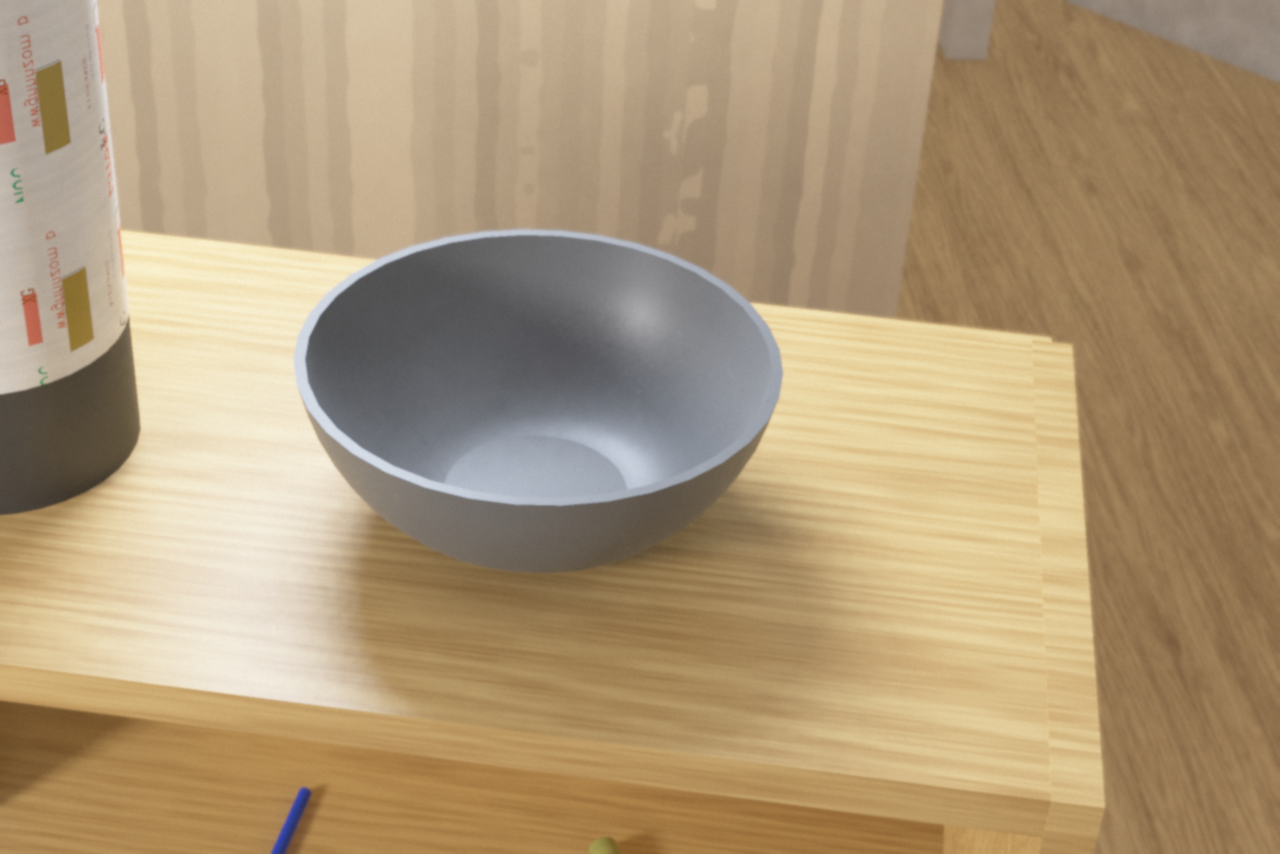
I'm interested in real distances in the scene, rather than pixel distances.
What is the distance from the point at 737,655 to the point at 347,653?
100mm

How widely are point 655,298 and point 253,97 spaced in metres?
0.630

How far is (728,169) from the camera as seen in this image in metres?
1.232

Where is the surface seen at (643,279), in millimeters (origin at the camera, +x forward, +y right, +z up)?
(609, 1, 43)

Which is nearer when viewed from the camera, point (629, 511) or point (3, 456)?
point (629, 511)

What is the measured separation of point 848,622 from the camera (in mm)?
555

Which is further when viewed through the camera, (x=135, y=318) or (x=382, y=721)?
(x=135, y=318)

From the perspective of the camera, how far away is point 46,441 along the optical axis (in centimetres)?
56.4

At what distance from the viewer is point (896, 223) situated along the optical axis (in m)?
1.263

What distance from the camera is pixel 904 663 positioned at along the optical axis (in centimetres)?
54.3

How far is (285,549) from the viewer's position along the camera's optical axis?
1.859 ft

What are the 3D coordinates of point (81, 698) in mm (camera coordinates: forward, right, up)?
(528, -141, -68)

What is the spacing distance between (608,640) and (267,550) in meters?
0.098

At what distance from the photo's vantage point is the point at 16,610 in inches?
21.30

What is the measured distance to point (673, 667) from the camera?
0.537m

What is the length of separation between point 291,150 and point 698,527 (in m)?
0.680

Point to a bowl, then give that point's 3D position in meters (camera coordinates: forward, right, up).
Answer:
[537,394], at (0.616, -0.030, 0.010)

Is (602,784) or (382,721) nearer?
(382,721)
